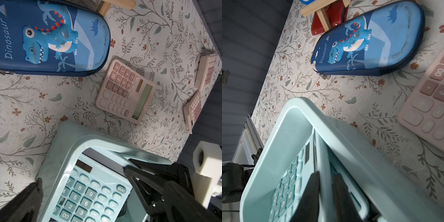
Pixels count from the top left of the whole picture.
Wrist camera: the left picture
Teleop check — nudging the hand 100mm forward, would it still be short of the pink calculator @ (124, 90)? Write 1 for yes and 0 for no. 1
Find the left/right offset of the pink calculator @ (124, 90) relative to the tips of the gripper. right 61mm
